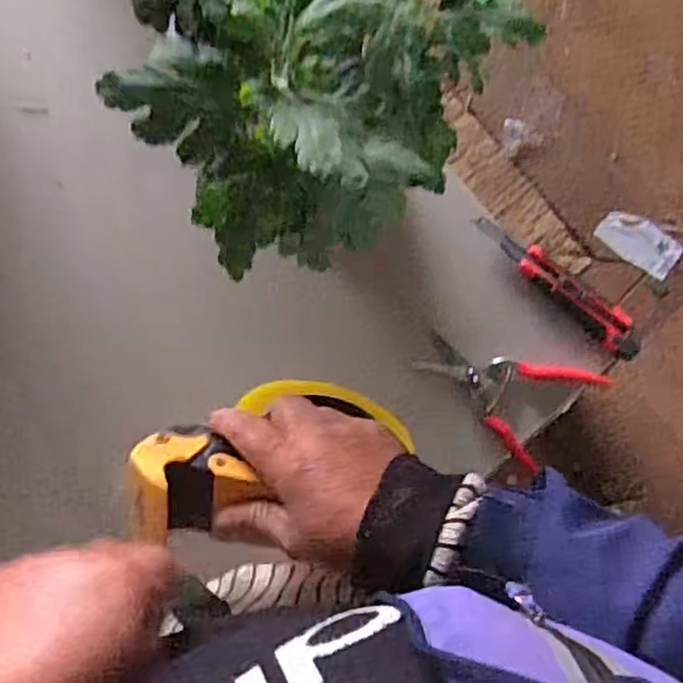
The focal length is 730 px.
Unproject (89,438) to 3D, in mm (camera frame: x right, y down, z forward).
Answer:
(-244, 99, 736)

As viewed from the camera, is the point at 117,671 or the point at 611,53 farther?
the point at 611,53

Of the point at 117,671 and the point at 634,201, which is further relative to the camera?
the point at 634,201

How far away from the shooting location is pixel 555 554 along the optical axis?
1.141 ft

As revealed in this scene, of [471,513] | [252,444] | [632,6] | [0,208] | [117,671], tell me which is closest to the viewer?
[117,671]

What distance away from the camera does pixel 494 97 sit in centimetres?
71.8

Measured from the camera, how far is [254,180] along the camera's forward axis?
16.90 inches

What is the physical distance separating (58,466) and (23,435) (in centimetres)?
4.5

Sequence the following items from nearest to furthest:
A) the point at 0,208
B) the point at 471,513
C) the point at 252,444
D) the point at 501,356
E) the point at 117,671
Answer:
the point at 117,671 < the point at 471,513 < the point at 252,444 < the point at 501,356 < the point at 0,208

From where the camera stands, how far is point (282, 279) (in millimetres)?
727

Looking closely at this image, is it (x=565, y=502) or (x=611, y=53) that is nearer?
(x=565, y=502)

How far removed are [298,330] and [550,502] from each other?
402 mm

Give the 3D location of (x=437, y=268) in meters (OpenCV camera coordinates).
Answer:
(0.093, -0.066, 0.692)

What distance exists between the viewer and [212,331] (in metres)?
0.73

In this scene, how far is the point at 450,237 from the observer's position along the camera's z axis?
2.274ft

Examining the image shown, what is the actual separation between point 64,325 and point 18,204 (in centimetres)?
11.9

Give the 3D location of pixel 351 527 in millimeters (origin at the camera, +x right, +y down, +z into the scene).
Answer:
(6, 102, 387)

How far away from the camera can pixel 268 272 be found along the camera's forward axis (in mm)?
728

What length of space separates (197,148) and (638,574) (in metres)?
0.31

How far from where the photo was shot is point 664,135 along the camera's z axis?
59.11 inches

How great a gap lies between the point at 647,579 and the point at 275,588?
0.25 m

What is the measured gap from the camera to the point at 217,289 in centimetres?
72.9

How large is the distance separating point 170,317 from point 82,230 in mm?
115
